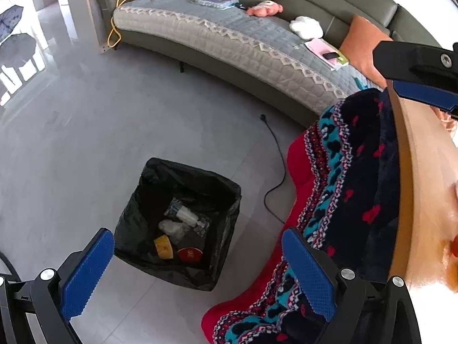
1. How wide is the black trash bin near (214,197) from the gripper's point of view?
323 mm.
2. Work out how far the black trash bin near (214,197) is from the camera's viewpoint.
709 mm.
